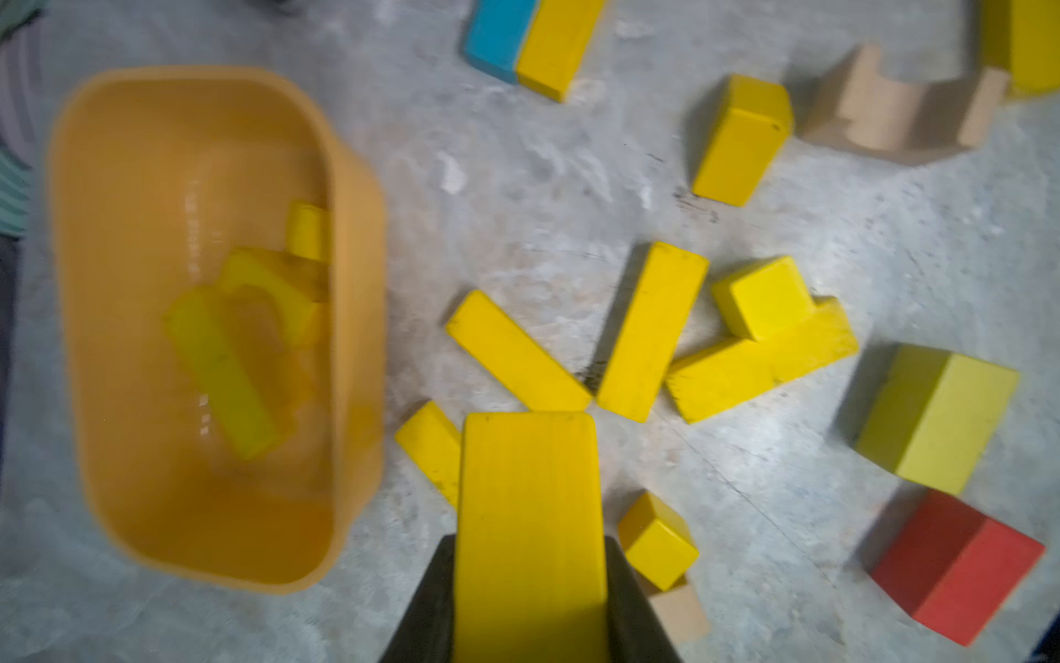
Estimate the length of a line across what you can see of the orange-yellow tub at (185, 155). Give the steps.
Actual span ≈ 24.4 cm
Edge pixels: (216, 67), (216, 583)
Apparent span = 583 - 67 = 516 px
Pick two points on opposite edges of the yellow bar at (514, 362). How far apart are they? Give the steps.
Actual span ≈ 2.9 cm
Edge pixels: (499, 380), (534, 342)
Apparent span = sqrt((534 - 499)^2 + (380 - 342)^2) = 52 px
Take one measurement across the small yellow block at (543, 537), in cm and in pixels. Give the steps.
Actual span ≈ 2.8 cm
Edge pixels: (457, 537), (603, 537)
Apparent span = 603 - 457 = 146 px
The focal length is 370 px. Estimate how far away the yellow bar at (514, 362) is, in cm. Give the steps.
Distance from the camera = focal length * actual span / apparent span = 370 * 2.9 / 52 = 20.6 cm
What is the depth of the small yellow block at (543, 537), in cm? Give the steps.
Distance from the camera = focal length * actual span / apparent span = 370 * 2.8 / 146 = 7.1 cm
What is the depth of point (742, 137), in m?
0.18
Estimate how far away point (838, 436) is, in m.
0.21
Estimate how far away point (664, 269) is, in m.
0.20
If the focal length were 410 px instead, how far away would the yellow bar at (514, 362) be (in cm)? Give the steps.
Distance from the camera = focal length * actual span / apparent span = 410 * 2.9 / 52 = 22.9 cm
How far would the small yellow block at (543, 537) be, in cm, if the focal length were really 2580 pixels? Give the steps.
Distance from the camera = focal length * actual span / apparent span = 2580 * 2.8 / 146 = 49.5 cm
